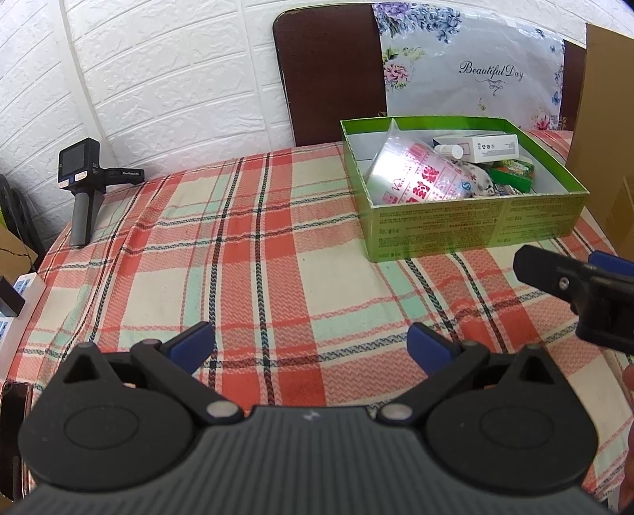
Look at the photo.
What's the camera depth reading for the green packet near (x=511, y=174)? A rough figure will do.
about 294 millimetres
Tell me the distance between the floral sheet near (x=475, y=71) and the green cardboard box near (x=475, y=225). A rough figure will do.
about 389 millimetres
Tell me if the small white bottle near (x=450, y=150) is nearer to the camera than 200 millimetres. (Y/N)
N
